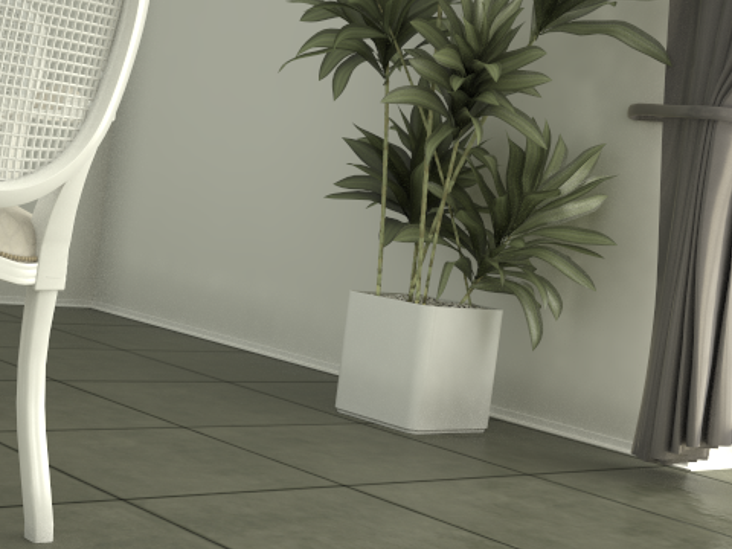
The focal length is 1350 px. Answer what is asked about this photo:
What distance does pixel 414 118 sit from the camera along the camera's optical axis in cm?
412

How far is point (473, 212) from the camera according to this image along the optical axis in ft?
12.9

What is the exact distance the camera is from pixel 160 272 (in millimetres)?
5556

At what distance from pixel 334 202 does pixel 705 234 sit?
171 centimetres

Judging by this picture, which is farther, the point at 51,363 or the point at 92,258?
the point at 92,258

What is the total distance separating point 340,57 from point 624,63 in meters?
0.85

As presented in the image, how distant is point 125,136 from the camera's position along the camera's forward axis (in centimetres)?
579

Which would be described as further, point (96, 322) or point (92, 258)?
point (92, 258)

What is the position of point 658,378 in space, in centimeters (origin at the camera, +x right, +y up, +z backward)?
(73, -26, -353)

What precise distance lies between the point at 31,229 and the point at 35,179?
12 cm

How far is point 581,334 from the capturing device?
159 inches

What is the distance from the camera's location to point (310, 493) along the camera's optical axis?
280 cm

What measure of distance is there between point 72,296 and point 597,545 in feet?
11.8

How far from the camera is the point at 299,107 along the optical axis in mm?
4987

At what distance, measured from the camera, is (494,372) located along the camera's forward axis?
4268 mm

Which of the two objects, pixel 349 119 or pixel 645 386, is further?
pixel 349 119

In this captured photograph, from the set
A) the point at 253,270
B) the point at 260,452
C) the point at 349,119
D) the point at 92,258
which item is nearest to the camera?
the point at 260,452

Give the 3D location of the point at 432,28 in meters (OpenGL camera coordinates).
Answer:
(0.17, 0.64, -3.55)

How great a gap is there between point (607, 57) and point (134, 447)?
1894mm

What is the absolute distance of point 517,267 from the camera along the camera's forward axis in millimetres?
3825

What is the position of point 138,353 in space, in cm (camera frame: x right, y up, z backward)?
(-79, -27, -460)

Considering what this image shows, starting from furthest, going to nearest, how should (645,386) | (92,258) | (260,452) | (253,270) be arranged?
1. (92,258)
2. (253,270)
3. (645,386)
4. (260,452)

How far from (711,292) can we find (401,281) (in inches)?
54.0
